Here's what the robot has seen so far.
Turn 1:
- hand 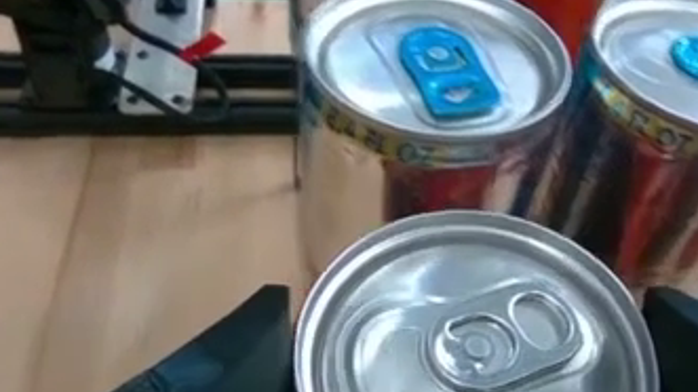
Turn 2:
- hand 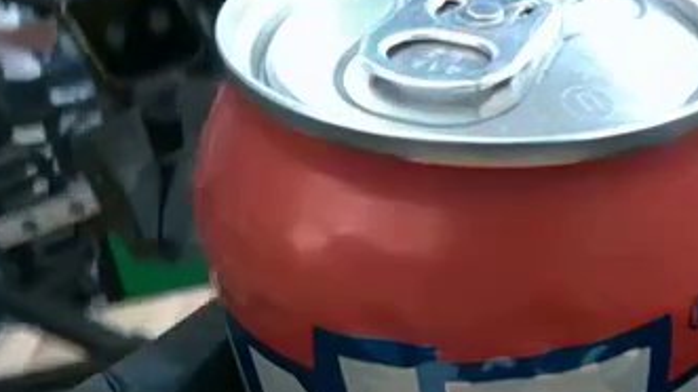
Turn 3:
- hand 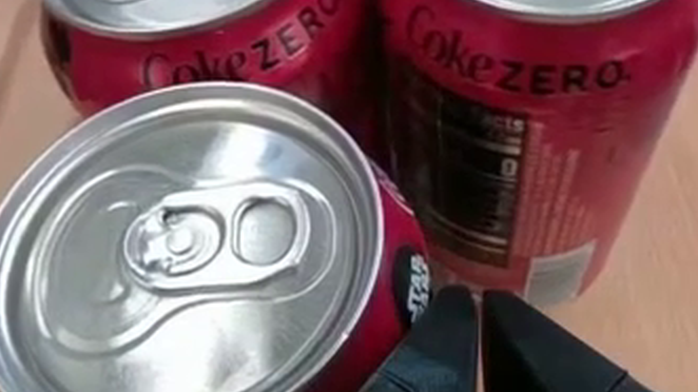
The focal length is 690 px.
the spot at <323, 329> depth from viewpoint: 96 millimetres
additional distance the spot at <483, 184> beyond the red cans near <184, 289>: 39 millimetres
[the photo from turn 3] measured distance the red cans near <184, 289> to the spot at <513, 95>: 62 millimetres
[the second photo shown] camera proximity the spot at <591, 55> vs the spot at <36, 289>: the spot at <591, 55>
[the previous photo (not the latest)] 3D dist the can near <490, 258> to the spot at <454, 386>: 13 millimetres
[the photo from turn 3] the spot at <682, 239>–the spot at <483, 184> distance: 108 millimetres
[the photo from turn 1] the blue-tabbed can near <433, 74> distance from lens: 126 millimetres
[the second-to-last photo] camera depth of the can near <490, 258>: 57 millimetres
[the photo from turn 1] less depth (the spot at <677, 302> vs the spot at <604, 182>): the spot at <677, 302>
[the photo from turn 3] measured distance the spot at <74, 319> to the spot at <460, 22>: 76 millimetres
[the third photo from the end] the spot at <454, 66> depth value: 128 millimetres
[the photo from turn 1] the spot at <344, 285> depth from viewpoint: 101 millimetres
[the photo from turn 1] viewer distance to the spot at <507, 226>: 109 millimetres
